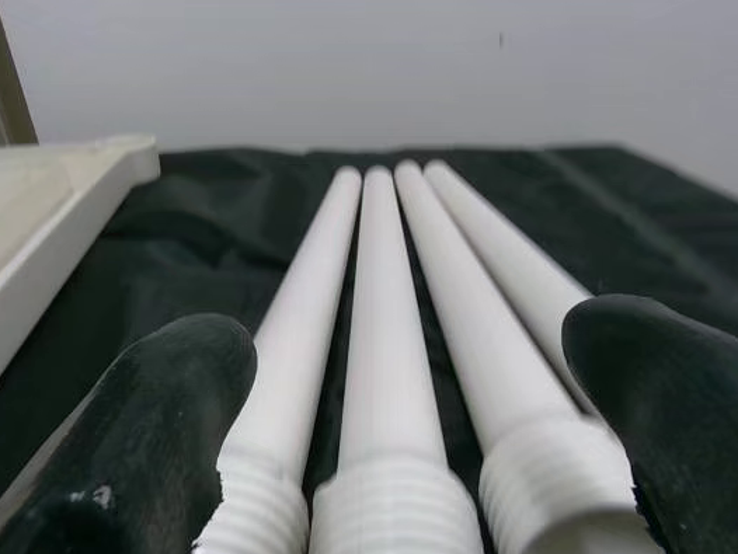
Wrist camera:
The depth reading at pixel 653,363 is 77 millimeters.
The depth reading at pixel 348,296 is 320 millimeters.
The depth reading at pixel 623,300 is 90 millimeters.
